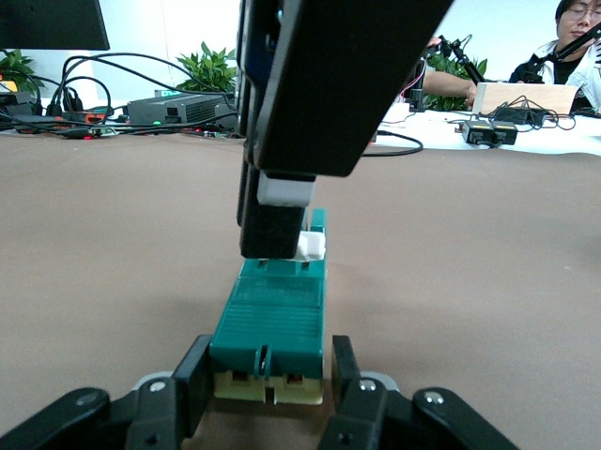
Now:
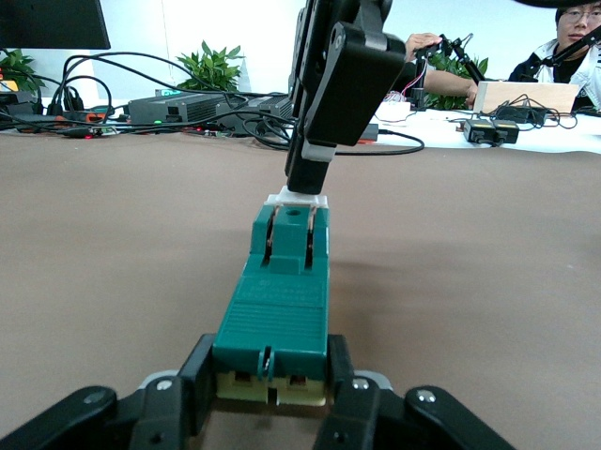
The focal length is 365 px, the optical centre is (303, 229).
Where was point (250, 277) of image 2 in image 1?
[247, 277]
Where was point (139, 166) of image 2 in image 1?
[138, 167]
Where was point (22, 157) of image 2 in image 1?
[20, 157]
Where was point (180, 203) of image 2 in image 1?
[179, 204]
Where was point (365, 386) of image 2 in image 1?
on the gripper
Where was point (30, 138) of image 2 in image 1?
[29, 139]
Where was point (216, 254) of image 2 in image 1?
[214, 255]
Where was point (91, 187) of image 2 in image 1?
[90, 187]
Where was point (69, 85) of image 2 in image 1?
[68, 86]
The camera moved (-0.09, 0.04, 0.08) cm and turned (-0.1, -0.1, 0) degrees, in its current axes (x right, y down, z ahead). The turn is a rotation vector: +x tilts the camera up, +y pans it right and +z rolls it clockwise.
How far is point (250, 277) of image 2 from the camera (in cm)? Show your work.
In image 1: (247, 277)
Lens distortion: small
With the camera's turn undone = (247, 277) rotated by (0.1, 0.1, 0) degrees = (248, 276)
Shift in x = 248 − 250 = -2 px, too small to triangulate
Estimated depth ≈ 17.6 cm
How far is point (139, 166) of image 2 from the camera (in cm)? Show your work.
In image 1: (138, 167)
Lens distortion: small
With the camera's turn undone = (138, 167) rotated by (0.1, 0.1, 0) degrees = (139, 166)
Shift in x = 139 − 139 = 0 px, too small to triangulate
Estimated depth ≈ 46.9 cm
